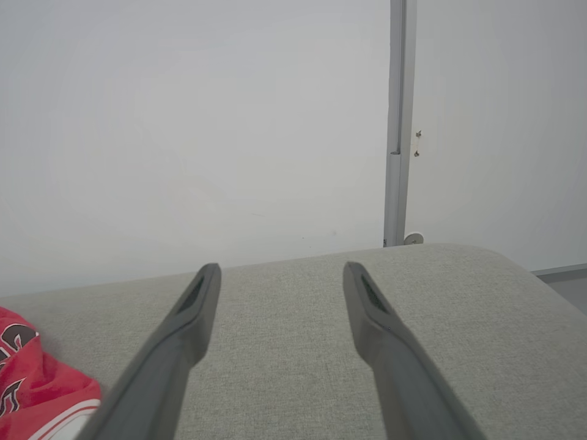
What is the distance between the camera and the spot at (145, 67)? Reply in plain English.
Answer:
The estimated depth of the spot at (145, 67) from the camera is 46.3 cm.
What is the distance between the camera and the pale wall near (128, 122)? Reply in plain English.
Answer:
The estimated depth of the pale wall near (128, 122) from the camera is 49.1 cm.
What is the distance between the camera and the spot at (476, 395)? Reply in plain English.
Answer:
The estimated depth of the spot at (476, 395) from the camera is 24.6 cm.
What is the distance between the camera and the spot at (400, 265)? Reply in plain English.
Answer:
The estimated depth of the spot at (400, 265) from the camera is 42.6 cm.
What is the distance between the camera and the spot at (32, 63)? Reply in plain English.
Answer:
The estimated depth of the spot at (32, 63) from the camera is 43.4 cm.
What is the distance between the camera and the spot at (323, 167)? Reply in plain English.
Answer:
The estimated depth of the spot at (323, 167) from the camera is 57.1 cm.
